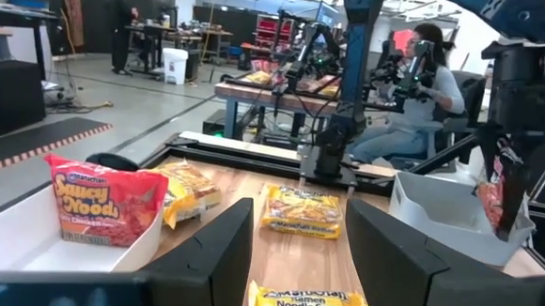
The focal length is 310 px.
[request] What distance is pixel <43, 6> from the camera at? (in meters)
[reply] 3.838 m from the camera.
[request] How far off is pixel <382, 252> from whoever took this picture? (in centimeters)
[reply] The camera is 7.8 cm from pixel <382, 252>.
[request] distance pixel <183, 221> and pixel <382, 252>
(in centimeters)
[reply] They're about 44.4 cm apart.
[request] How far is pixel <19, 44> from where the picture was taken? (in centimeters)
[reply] Around 338.8 cm.
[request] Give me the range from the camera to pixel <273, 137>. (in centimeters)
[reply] About 299.1 cm from the camera.
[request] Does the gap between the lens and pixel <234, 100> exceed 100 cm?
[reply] yes
